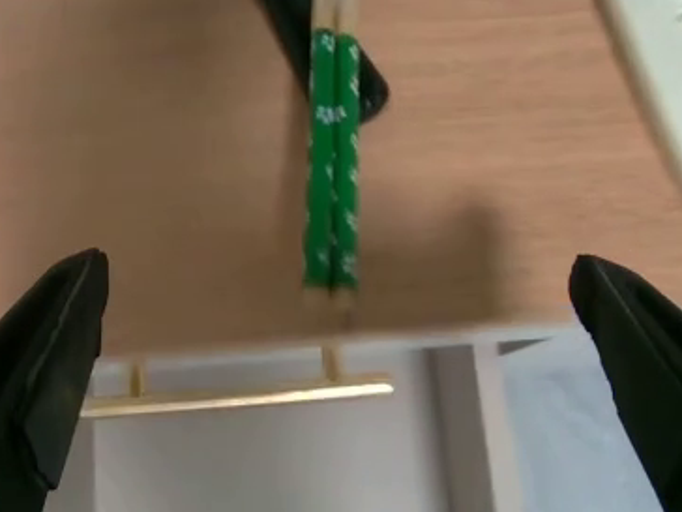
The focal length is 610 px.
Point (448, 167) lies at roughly 19.3 centimetres from the camera.
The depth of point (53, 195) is 18.4 centimetres.
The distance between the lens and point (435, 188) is 19.0 centimetres.
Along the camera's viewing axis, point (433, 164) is 19.3 centimetres out.
